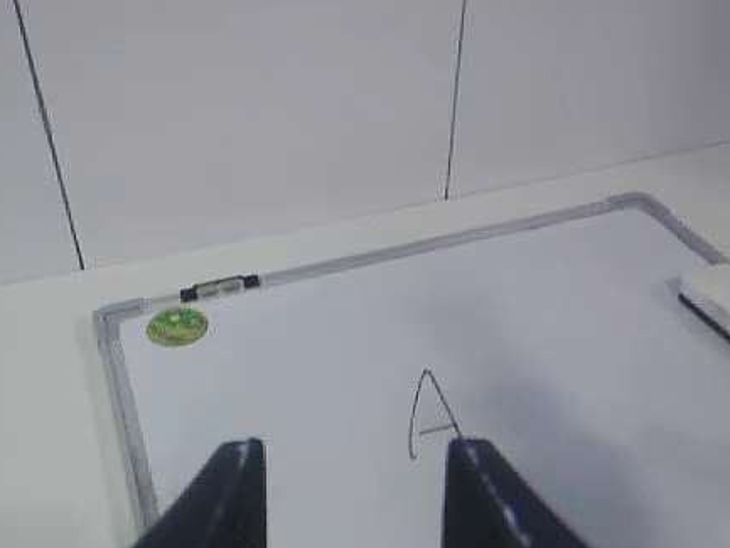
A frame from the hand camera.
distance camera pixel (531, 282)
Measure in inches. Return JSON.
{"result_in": 31.4}
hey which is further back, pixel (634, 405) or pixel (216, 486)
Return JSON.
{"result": "pixel (634, 405)"}
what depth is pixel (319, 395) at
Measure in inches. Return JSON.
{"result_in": 26.5}
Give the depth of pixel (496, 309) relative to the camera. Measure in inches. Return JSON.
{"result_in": 30.0}
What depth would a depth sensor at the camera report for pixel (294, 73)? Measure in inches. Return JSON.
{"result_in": 30.7}
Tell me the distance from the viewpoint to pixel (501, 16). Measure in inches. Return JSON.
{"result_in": 32.5}
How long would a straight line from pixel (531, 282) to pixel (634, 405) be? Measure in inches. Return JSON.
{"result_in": 6.7}
